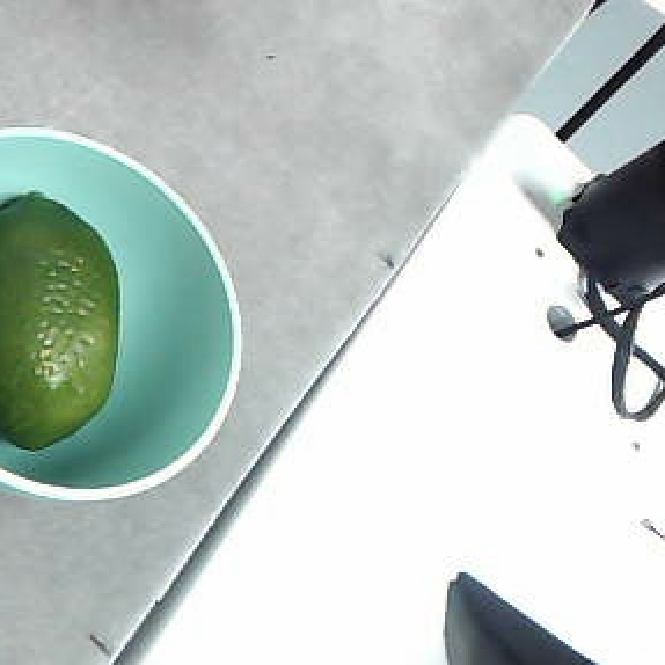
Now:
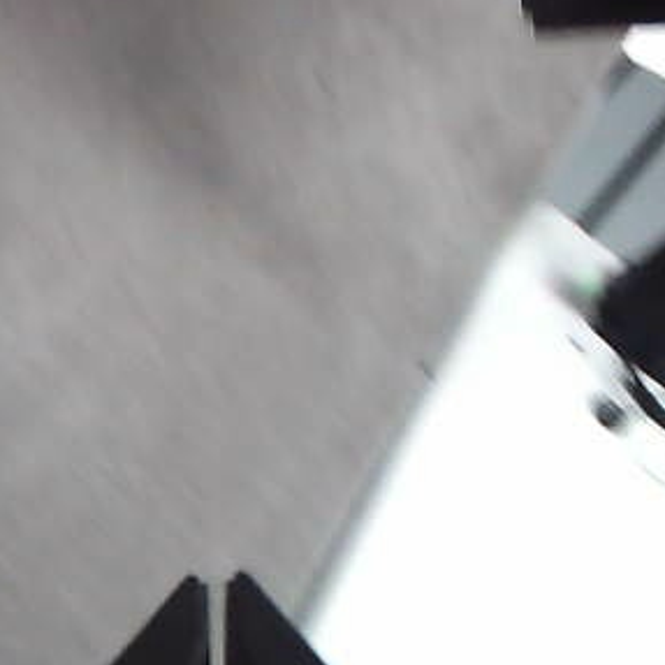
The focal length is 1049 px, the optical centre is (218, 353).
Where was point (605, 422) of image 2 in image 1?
[560, 334]
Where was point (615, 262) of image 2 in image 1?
[584, 171]
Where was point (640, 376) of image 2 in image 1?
[599, 289]
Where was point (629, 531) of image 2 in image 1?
[568, 440]
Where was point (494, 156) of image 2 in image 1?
[480, 54]
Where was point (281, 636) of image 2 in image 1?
on the gripper
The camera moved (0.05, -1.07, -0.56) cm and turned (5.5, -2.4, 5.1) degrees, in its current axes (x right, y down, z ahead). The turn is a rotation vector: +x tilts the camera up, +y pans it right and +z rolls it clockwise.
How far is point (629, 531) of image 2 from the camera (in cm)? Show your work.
Same point in image 1: (568, 440)
Lens distortion: small
Corrected for the turn = (568, 440) rotated by (-5.5, 2.4, -5.1) degrees = (633, 510)
Shift in y = 510 − 531 = -21 px
Pixels from centre = 510 − 353 = 157 px
Depth = (focal length × move down − pixels from centre × move ahead) / shift = (1049 × (-1.07) − 157 × (-0.56)) / (-21) = (-1122.43 − (-87.92)) / (-21) = -1034.51 / (-21) = 49.3 cm
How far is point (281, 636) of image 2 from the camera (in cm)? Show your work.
Same point in image 1: it moves with the camera, so can't triangulate
Estimated depth ≈ 10.5 cm
